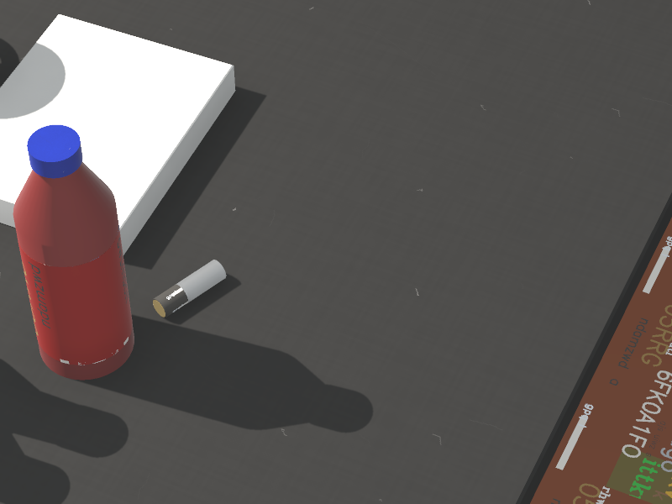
The camera is separated from the box located at <112, 111> by 1.34 m.
From the lens, the bottle located at <72, 259> is about 1.13 m away.
In this image, the depth of the battery located at <189, 288> is roughly 1.25 m.
The distance between the lens and the surface at <66, 302> is 1.16 m.
Measured in 3D, the distance from the battery located at <189, 288> to the bottle located at <72, 259> is 0.13 m.
